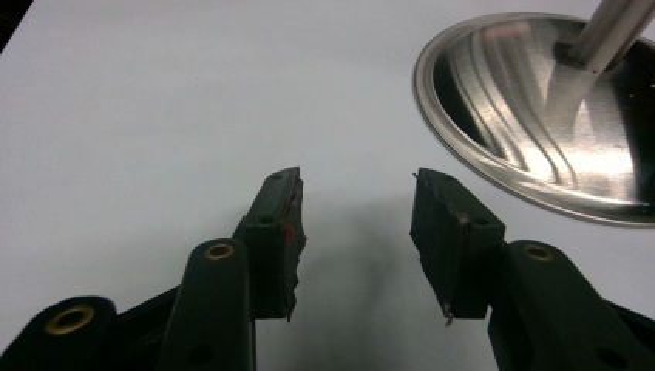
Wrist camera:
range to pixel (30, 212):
5.2 inches
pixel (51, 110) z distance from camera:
6.6 inches
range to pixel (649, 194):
5.0 inches
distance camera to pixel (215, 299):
2.2 inches
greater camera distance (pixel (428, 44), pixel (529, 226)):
pixel (428, 44)
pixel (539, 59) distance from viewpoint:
6.8 inches
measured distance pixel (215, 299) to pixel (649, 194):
6.3 inches
